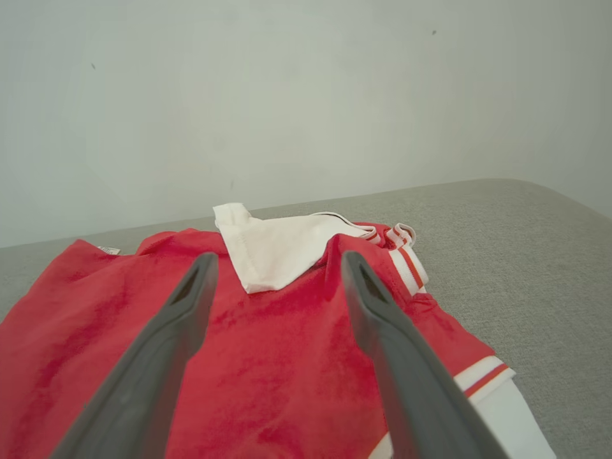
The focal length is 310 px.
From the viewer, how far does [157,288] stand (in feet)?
0.95

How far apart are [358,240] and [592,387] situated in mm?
167

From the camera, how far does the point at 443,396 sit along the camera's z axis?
0.06m

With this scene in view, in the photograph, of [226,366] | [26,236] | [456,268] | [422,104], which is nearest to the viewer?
[226,366]

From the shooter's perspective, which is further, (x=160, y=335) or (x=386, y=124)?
(x=386, y=124)

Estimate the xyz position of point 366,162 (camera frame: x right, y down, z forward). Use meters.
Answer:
(0.112, -0.126, 0.605)

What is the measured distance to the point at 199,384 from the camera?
0.19 m

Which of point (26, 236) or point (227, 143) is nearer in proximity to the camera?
point (227, 143)

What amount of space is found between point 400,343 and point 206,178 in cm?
59.5

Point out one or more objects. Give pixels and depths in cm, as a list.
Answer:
- garment (265, 357): 20.7 cm

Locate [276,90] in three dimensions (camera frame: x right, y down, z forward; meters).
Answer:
(-0.052, -0.239, 0.555)

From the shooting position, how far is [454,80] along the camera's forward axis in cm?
55.3

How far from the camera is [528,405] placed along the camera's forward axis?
168 mm

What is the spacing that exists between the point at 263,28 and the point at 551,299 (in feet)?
1.75

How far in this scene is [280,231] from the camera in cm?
27.9

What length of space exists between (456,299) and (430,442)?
0.21 metres

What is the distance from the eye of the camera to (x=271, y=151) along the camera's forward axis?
59.5 centimetres

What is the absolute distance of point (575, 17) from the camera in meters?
0.52
